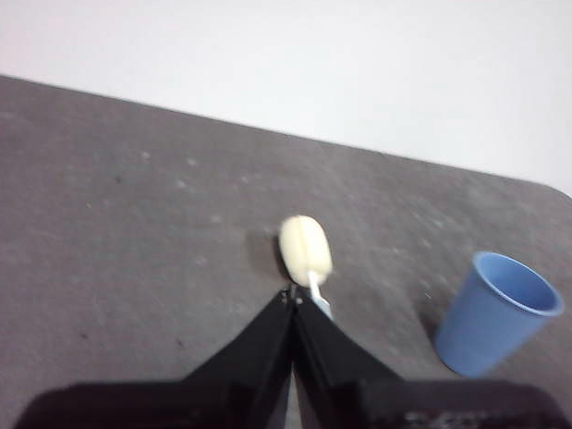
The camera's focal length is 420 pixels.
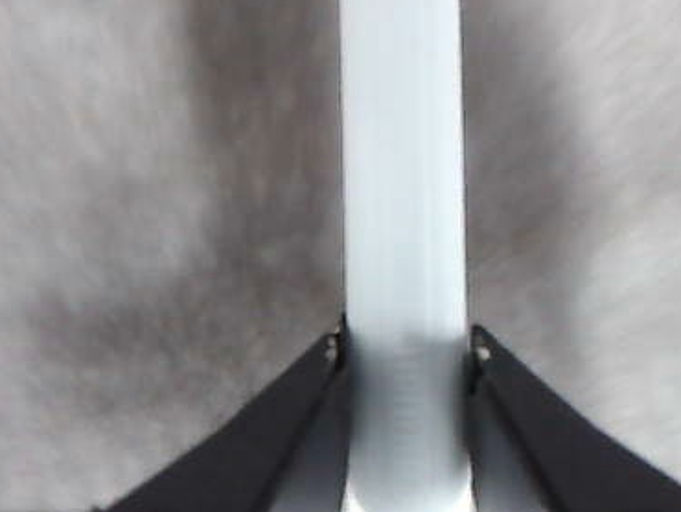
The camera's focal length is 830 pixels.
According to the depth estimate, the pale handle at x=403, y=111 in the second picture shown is eleven centimetres from the camera.
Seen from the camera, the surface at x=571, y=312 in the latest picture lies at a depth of sixteen centimetres.
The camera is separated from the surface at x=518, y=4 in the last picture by sixteen centimetres.
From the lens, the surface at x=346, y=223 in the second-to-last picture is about sixty-one centimetres away.
